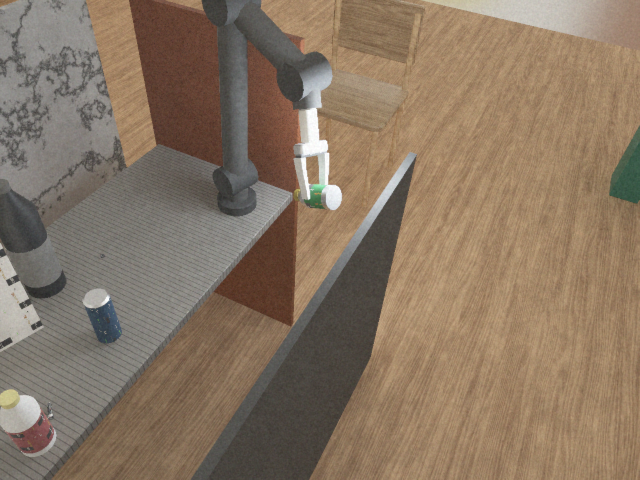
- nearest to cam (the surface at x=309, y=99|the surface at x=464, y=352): the surface at x=309, y=99
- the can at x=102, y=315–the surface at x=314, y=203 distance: 519 mm
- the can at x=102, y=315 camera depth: 1086 mm
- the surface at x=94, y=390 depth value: 1074 mm
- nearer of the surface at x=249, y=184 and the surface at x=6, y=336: the surface at x=6, y=336
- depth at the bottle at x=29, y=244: 1121 mm
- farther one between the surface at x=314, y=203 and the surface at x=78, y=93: the surface at x=78, y=93
